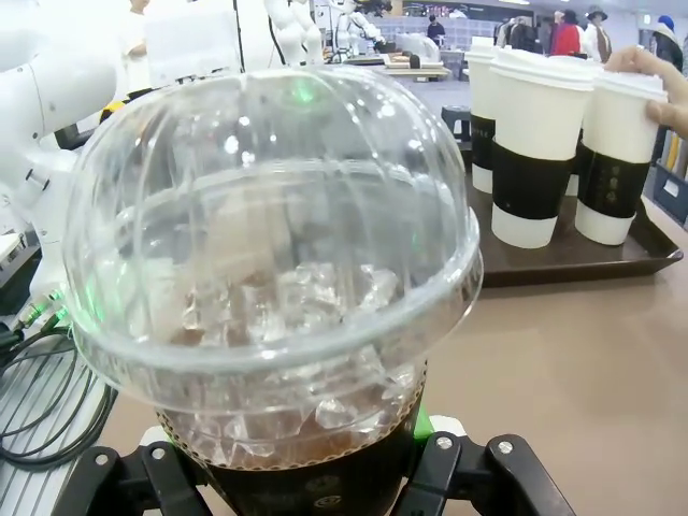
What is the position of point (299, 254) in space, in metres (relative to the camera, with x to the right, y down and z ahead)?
(-0.009, -0.003, 0.081)

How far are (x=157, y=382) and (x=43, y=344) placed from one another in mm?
591

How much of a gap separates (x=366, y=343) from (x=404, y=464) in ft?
0.177

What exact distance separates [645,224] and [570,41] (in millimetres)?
5458

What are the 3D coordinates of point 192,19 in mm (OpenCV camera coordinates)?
(-810, -1323, 1678)

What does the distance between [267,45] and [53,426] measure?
2.243 metres

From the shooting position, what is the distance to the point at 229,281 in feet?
0.259

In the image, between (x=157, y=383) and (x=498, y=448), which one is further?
(x=498, y=448)

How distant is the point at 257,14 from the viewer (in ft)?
6.189

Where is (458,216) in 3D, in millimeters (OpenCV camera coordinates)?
(27, -12, 88)

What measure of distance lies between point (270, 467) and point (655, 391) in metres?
0.258

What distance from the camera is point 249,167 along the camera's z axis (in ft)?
0.263

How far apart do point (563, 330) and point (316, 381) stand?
248 mm

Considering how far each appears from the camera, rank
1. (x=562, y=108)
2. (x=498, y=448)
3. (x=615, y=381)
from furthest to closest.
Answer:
1. (x=562, y=108)
2. (x=615, y=381)
3. (x=498, y=448)

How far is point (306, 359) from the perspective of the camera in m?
0.072

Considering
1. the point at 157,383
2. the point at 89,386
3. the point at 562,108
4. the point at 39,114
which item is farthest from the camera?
the point at 89,386

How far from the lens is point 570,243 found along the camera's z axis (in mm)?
346

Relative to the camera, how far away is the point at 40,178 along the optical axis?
371 millimetres

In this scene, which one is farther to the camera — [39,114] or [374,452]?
[39,114]

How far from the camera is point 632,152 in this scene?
26.9 centimetres

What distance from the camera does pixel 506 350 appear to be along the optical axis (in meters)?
0.247

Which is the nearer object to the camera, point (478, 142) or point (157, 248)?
point (157, 248)

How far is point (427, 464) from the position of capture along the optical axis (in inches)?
3.60
